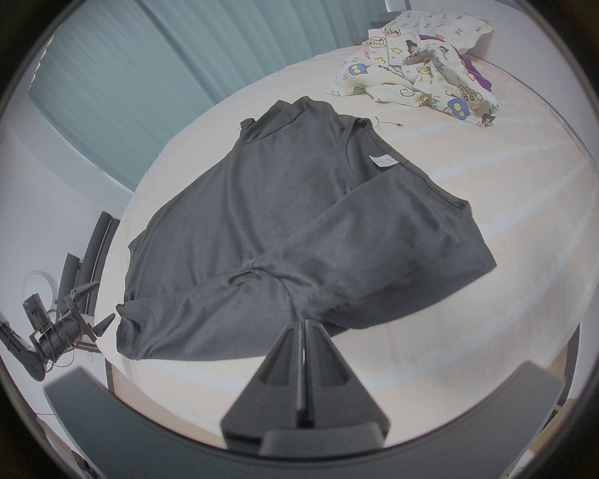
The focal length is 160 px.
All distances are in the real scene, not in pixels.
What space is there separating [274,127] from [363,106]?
16.8cm

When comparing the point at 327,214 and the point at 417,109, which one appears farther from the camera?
the point at 417,109

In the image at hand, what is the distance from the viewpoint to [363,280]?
4.39 inches

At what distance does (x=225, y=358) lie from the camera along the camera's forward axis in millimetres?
127

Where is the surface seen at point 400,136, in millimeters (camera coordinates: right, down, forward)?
(134, -136, 170)

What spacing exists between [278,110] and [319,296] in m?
0.387

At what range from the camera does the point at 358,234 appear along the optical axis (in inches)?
5.13

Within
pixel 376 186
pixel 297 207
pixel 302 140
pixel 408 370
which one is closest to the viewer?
pixel 408 370

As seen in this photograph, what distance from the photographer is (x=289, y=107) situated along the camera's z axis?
0.273 m

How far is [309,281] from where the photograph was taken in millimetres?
121

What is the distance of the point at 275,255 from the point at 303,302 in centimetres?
4.9

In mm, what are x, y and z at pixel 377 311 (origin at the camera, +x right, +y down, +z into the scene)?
(56, 51, 104)

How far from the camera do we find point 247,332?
13.1 centimetres

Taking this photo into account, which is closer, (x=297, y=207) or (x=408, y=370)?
(x=408, y=370)

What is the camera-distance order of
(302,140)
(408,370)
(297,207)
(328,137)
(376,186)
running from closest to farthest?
1. (408,370)
2. (376,186)
3. (297,207)
4. (328,137)
5. (302,140)

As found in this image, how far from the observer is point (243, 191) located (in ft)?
0.726

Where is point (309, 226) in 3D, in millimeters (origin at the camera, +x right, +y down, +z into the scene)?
(9, -12, 144)

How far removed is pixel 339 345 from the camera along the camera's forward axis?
105mm

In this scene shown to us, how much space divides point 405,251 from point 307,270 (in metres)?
0.078

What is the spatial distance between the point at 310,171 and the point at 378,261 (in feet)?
0.438

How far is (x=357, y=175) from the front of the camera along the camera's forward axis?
159 millimetres

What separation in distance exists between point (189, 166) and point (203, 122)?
49.7 cm

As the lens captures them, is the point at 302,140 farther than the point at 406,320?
Yes
